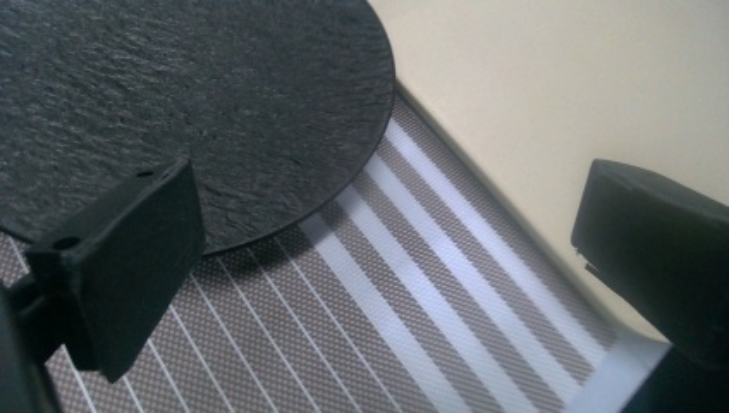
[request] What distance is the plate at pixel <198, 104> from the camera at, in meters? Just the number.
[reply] 0.187
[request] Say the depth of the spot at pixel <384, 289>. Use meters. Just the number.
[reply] 0.168
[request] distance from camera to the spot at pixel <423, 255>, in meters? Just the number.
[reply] 0.178
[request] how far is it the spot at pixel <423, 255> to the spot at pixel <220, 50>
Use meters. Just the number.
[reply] 0.153
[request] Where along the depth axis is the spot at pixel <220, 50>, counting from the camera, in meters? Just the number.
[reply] 0.201
